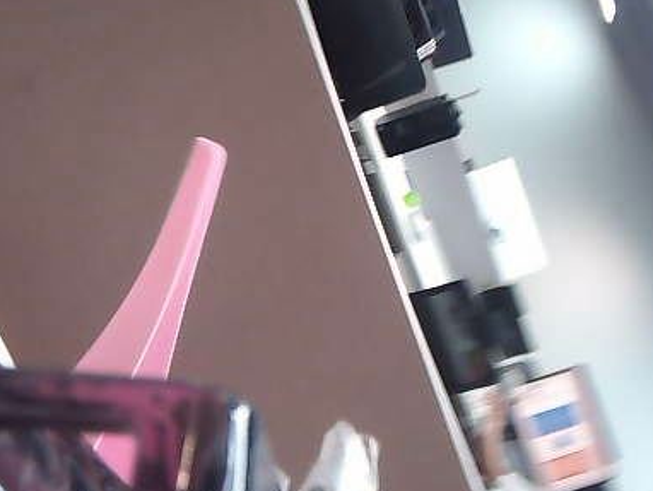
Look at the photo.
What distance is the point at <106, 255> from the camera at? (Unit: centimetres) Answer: Maybe 63.1 centimetres.
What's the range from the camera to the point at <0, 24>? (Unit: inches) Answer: The depth is 22.9 inches.
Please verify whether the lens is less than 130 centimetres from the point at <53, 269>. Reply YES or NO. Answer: YES
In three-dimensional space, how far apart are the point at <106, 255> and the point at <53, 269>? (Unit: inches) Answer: The distance is about 1.8 inches.
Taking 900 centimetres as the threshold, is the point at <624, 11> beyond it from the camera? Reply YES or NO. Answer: NO
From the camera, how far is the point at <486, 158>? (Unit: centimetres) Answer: It's 430.9 centimetres away.
